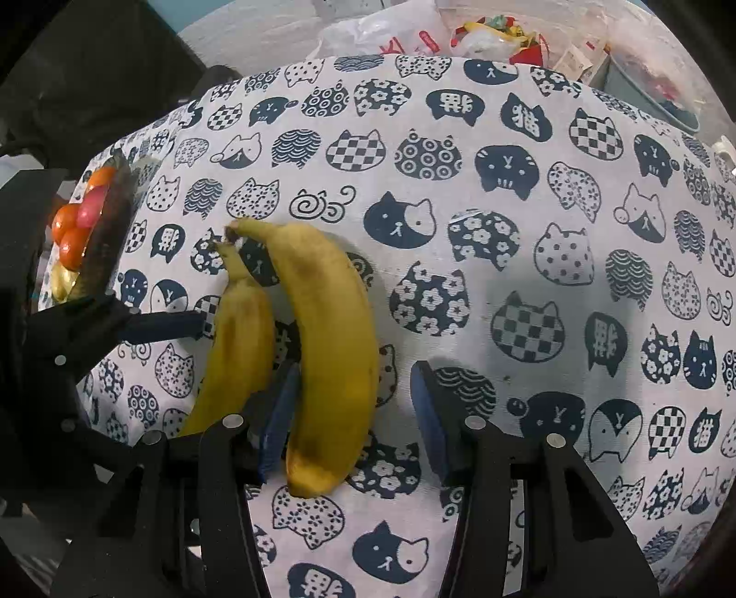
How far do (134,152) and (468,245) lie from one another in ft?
1.526

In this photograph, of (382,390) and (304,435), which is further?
(382,390)

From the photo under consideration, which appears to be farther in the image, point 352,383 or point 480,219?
point 480,219

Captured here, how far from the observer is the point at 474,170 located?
14.4cm

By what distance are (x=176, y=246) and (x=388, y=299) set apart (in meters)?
0.168

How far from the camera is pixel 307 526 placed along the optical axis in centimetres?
11.5

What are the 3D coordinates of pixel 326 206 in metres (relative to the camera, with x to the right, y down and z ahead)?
(-0.018, -0.056, 0.168)

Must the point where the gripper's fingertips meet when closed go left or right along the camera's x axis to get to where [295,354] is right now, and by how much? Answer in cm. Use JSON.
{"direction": "left", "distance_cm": 3.4}

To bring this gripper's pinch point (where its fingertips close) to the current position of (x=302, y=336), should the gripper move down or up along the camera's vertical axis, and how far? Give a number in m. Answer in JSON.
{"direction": "up", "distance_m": 0.019}

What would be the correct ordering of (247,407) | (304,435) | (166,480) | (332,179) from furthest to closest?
(332,179) > (304,435) > (247,407) > (166,480)

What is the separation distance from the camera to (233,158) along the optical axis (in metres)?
0.195

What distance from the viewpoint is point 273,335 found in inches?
5.61

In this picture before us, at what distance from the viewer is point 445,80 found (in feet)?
0.484

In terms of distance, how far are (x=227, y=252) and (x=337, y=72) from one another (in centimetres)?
16.3

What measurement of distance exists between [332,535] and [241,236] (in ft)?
0.606

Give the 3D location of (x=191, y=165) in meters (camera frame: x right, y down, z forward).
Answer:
(-0.145, -0.117, 0.200)

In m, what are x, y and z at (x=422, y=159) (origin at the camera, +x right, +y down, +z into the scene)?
(0.041, -0.084, 0.154)

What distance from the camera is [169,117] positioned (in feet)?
0.856

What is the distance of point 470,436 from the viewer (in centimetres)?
7.0

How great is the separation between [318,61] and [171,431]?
0.314 meters

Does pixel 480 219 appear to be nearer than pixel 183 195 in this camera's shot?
Yes

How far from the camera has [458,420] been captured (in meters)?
0.080

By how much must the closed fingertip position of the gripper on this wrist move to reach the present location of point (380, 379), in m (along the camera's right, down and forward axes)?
(0.011, 0.005, 0.009)

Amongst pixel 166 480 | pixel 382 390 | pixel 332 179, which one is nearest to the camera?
pixel 166 480

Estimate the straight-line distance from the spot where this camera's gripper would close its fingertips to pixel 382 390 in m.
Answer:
0.017

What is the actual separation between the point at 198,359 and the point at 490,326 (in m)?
0.178

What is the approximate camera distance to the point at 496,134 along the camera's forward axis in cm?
13.9
